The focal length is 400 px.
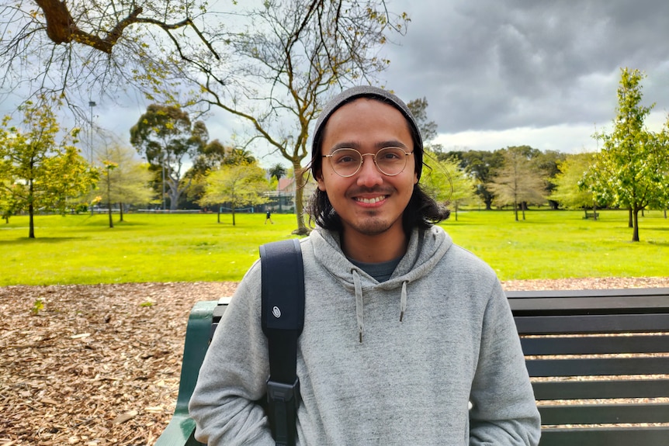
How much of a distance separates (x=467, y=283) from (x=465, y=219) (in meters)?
31.5

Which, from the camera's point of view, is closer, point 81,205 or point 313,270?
point 313,270

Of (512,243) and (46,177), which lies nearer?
(46,177)

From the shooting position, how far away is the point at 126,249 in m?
14.3

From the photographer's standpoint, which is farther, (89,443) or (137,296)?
(137,296)

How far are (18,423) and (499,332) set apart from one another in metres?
3.23

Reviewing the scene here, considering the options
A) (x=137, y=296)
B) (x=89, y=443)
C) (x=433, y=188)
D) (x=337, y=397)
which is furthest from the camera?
(x=137, y=296)

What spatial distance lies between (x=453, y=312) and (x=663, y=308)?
1111mm

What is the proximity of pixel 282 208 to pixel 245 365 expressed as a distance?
26.6m

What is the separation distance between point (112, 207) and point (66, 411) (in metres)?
21.1

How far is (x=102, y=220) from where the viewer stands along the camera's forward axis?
72.5 feet

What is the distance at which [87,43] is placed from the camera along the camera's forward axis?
487 cm

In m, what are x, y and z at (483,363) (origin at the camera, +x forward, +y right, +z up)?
(1.11, 0.42, -0.39)

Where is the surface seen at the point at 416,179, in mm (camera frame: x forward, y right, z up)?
(1267, 262, 139)

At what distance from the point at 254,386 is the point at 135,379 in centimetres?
286

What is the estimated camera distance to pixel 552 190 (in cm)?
2706

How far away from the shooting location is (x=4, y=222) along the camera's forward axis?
9.23 meters

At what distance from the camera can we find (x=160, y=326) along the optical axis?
15.7 ft

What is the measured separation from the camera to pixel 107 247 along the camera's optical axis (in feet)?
45.5

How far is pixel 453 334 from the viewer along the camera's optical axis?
106 cm

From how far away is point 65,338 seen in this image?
4.29 meters

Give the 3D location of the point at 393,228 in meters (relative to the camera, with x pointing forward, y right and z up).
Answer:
(1.19, 0.18, -0.02)

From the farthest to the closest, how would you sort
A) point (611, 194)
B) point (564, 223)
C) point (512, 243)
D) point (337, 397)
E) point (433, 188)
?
point (564, 223)
point (512, 243)
point (611, 194)
point (433, 188)
point (337, 397)
